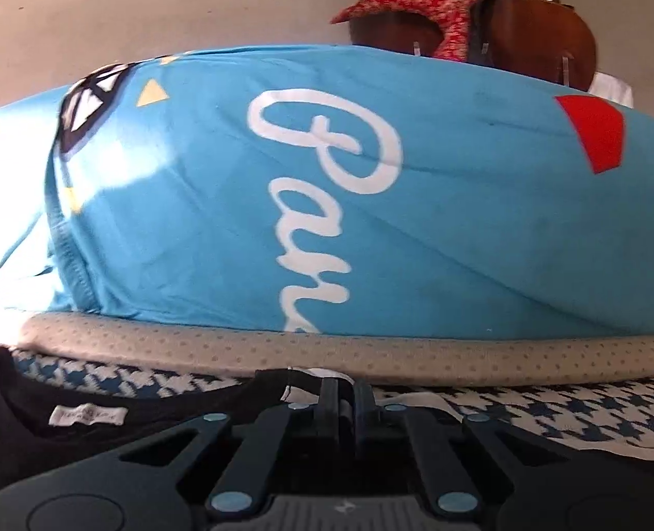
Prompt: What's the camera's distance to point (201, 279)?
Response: ~0.211 metres

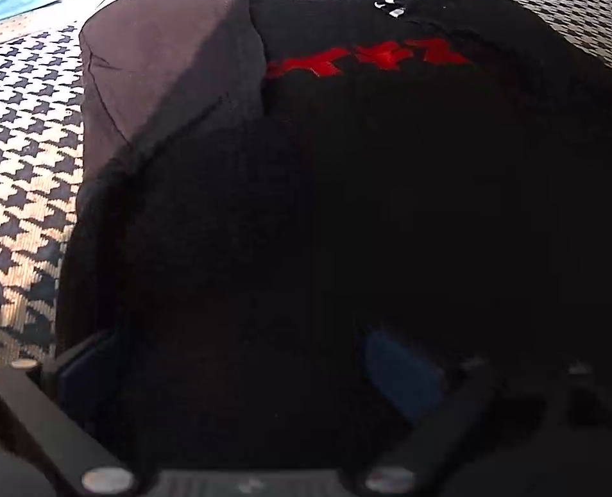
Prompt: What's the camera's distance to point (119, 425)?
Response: ~0.134 metres

